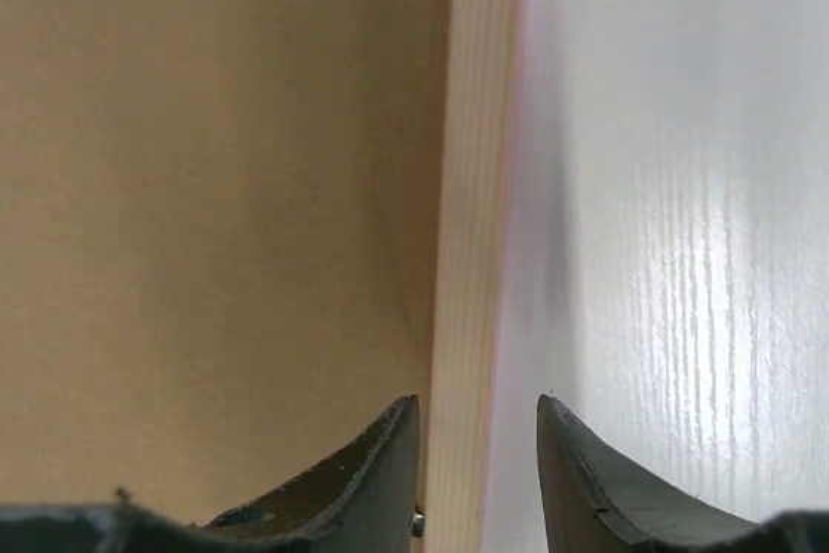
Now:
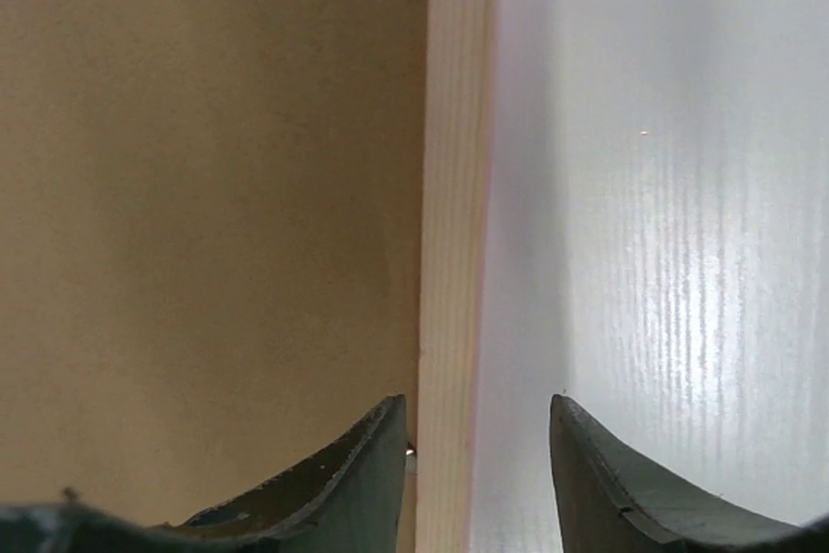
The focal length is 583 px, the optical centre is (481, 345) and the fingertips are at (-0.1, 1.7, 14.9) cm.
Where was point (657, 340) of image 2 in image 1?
[665, 378]
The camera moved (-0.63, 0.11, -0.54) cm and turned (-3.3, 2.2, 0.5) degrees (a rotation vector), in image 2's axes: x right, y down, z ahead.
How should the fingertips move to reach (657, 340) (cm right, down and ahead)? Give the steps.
In image 1: (665, 378)
Lens distortion: small
Corrected for the turn = (665, 378) rotated by (3.3, -2.2, -0.5) degrees = (641, 343)
Parallax in x = 641 - 657 = -16 px
Pixels from centre = 641 - 481 = 160 px
Depth = (focal length * move right - pixels from centre * move ahead) / parallax = (583 * (-0.63) - 160 * (-0.54)) / (-16) = (-367.29 - (-86.4)) / (-16) = -280.89 / (-16) = 17.6 cm
Right of the camera = (x - centre x) * depth / focal length = (657 - 481) * 17.6 / 583 = 5.3 cm
Down from the camera = (y - centre y) * depth / focal length = (340 - 345) * 17.6 / 583 = -0.2 cm
From the fingertips = (right, down, depth) - fingertips = (5.3, -0.2, 17.6) - (-0.1, 1.7, 14.9) = (5.4, -1.9, 2.7) cm
If I closed now, would that point be between the fingertips? no
